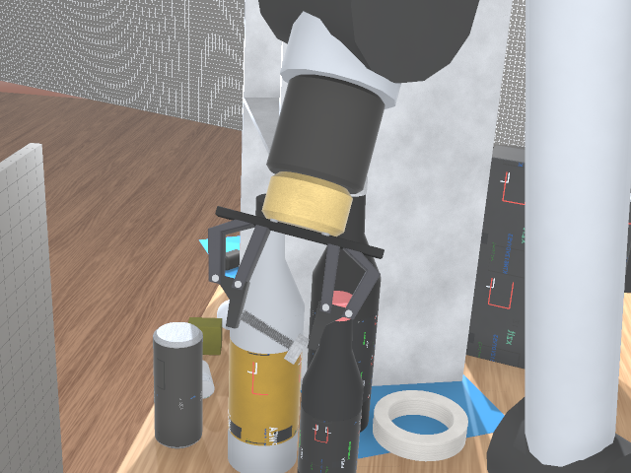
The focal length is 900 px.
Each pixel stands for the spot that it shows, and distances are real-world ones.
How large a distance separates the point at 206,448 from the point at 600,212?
52.9 cm

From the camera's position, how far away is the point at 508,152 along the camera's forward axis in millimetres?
1143

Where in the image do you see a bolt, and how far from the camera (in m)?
[280, 338], 0.583 m

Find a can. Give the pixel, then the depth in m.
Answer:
[177,384], 0.961 m

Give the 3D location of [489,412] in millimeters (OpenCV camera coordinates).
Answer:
(211, 213, 1097)

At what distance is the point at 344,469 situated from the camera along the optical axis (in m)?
0.886

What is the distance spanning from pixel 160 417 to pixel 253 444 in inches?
4.50

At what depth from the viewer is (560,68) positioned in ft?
2.070

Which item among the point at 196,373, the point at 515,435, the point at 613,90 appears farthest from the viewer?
the point at 196,373

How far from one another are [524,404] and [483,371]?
1.081 feet

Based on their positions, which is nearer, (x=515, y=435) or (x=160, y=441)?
(x=515, y=435)

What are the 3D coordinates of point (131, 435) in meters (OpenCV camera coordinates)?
(-0.510, 0.551, 2.502)

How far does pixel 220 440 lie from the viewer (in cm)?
101.4

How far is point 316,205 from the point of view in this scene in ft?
1.851

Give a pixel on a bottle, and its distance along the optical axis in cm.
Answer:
[331, 401], 85.1 cm

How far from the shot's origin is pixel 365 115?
0.570 meters

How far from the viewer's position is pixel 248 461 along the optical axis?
95.3cm

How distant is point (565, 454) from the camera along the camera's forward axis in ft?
2.597

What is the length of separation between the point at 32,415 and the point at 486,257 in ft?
2.821

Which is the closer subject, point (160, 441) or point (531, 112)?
point (531, 112)
